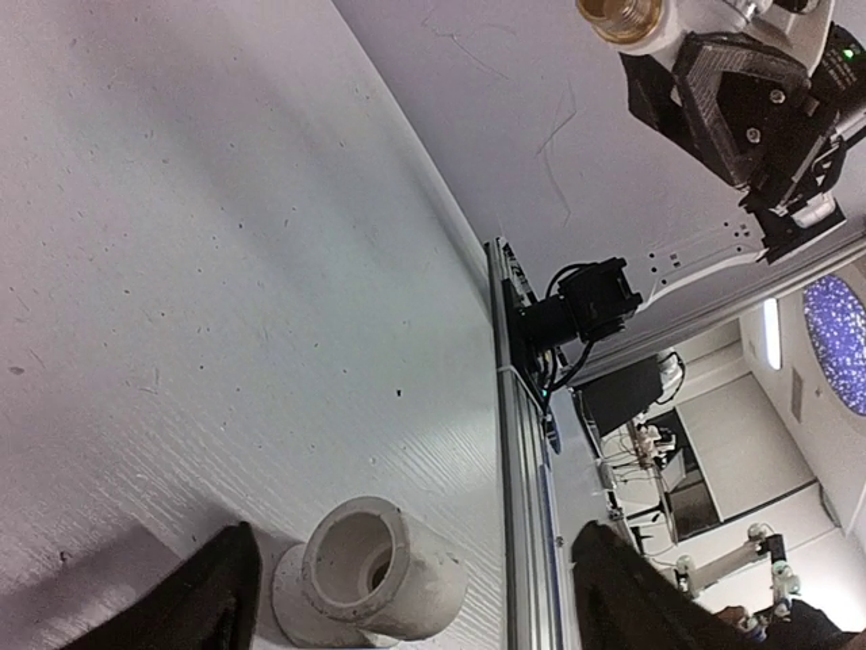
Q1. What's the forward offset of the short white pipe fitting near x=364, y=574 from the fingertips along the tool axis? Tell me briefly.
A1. The short white pipe fitting near x=364, y=574: 0.8 centimetres.

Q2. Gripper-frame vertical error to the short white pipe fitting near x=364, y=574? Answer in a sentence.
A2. It's 2.4 centimetres down in the gripper's frame.

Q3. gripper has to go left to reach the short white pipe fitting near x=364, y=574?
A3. yes

